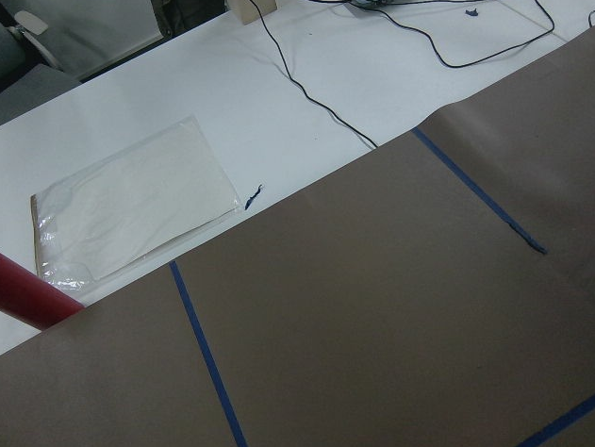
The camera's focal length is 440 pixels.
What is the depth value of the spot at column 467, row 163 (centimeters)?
59.7 centimeters
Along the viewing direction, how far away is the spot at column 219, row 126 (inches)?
35.2 inches
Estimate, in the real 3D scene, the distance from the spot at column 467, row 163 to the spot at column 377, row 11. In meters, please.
0.561 meters
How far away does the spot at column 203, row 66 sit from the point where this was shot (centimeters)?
101.3 centimeters
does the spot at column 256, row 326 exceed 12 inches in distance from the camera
yes
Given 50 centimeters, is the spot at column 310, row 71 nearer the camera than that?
no
